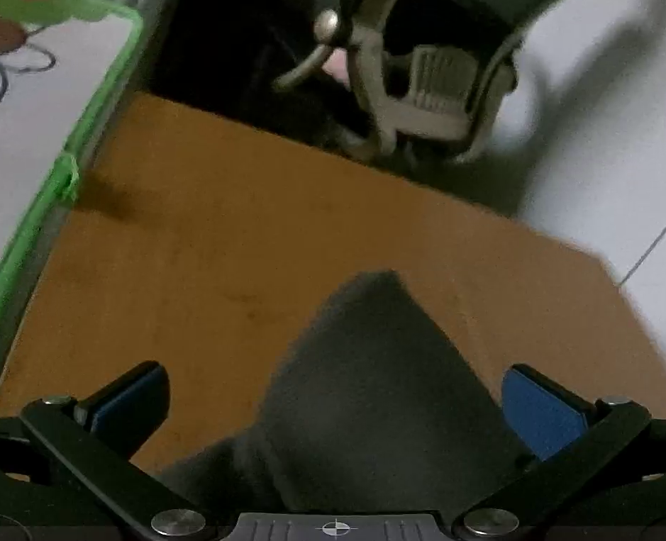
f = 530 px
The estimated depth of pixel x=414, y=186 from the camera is 482 mm.
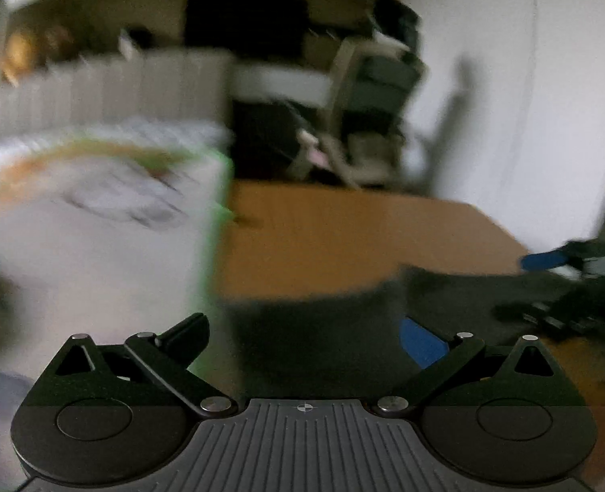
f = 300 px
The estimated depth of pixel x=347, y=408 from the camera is 60 mm.
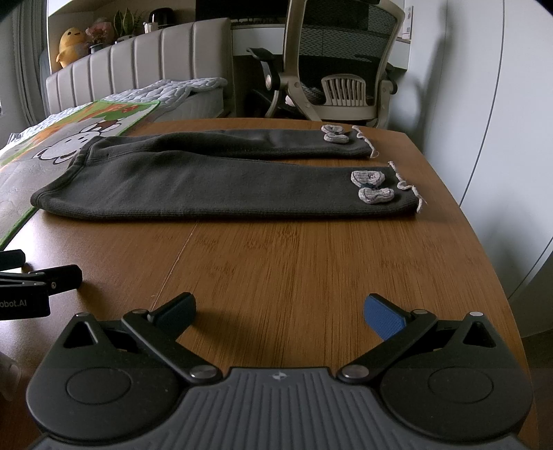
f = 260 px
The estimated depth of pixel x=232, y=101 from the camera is 1239 mm.
